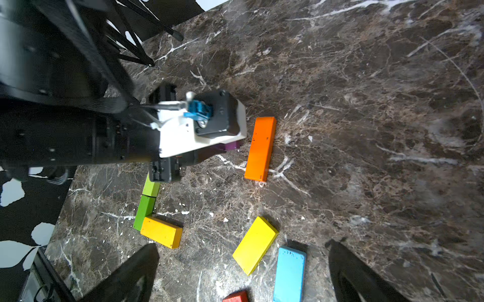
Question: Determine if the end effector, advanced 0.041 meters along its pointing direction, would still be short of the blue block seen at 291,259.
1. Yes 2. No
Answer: 1

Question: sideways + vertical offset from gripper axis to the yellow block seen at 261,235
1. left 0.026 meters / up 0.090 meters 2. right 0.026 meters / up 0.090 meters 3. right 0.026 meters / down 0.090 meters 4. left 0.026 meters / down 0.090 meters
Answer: 3

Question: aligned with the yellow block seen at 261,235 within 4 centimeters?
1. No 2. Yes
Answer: 1

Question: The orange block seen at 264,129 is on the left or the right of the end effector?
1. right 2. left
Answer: 1

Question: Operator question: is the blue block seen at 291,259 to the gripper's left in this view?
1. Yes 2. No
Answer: 2

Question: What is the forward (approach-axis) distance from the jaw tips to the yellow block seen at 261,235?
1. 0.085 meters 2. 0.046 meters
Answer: 1

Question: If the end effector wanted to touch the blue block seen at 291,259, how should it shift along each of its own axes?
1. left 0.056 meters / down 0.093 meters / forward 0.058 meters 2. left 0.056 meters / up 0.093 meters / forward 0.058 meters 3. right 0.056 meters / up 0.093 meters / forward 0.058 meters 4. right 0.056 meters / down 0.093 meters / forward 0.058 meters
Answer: 4

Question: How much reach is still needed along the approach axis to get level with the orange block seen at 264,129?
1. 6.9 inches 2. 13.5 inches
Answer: 1

